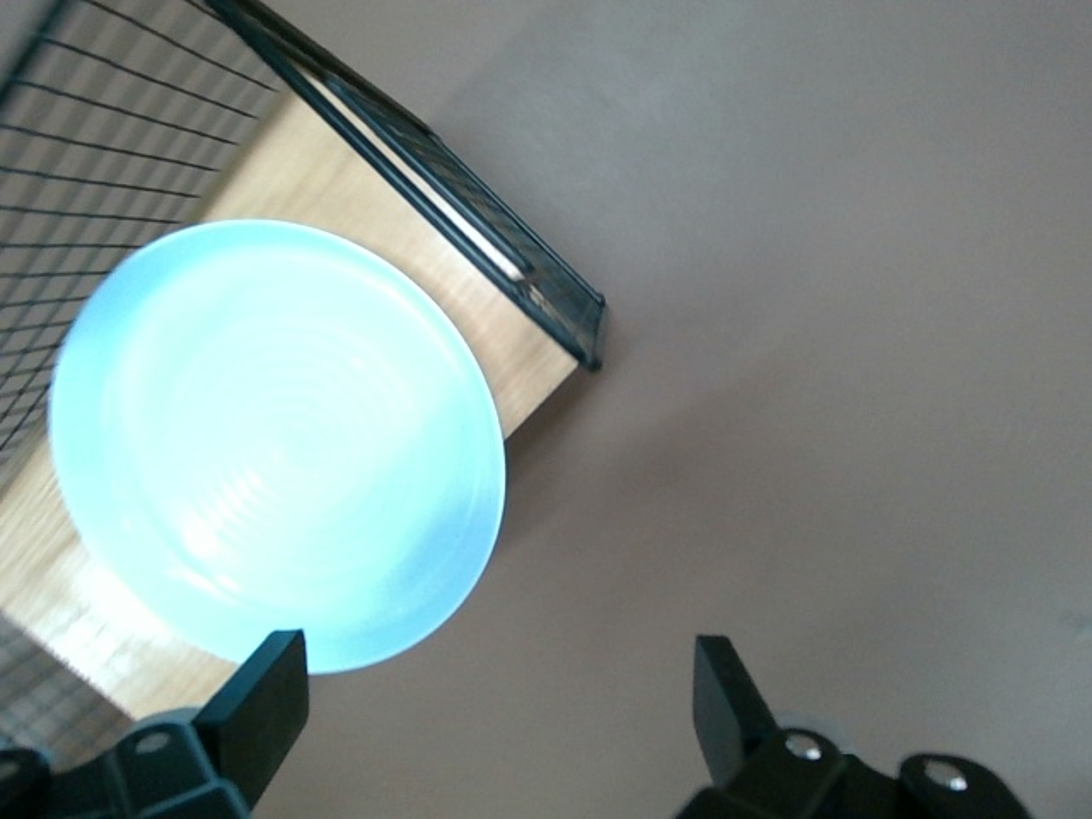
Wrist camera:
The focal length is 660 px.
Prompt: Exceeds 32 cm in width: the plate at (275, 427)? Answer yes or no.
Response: no

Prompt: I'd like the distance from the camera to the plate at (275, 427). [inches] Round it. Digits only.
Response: 11

